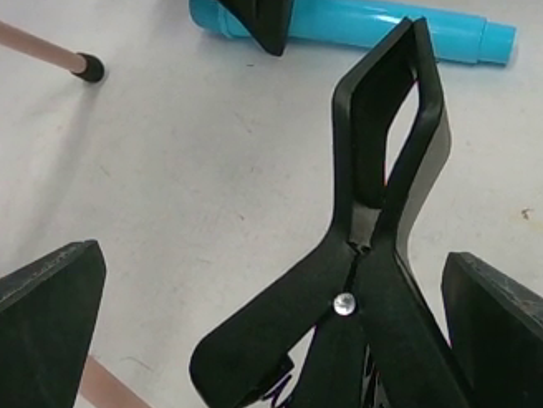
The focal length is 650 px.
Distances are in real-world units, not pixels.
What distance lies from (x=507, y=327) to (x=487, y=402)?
0.018 meters

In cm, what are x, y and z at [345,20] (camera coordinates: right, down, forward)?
(5.1, -12.6, 44.4)

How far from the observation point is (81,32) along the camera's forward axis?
53.8 cm

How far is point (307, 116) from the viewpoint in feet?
1.433

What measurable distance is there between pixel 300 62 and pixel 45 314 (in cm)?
37.6

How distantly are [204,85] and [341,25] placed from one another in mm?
108

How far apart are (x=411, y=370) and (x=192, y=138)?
1.168 feet

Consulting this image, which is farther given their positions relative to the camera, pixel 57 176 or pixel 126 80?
pixel 126 80

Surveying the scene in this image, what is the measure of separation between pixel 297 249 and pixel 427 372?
276mm

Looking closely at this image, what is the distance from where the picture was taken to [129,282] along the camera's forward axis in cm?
38.6

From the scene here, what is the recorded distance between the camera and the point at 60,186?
0.440m

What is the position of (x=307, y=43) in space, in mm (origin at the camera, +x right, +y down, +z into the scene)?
(27, -118, 479)

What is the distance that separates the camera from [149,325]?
366 millimetres

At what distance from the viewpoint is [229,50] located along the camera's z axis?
0.491m

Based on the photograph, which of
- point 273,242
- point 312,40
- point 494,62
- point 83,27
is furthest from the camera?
point 83,27

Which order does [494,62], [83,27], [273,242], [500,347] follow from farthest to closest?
[83,27] → [494,62] → [273,242] → [500,347]

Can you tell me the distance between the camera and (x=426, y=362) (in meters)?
0.103

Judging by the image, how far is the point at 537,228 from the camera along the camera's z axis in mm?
358

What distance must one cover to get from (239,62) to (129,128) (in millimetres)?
94

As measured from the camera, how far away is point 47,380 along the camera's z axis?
0.122m

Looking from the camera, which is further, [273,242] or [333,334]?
[273,242]

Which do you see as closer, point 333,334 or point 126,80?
point 333,334

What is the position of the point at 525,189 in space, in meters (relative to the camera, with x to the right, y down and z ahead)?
(0.148, -0.008, 0.374)
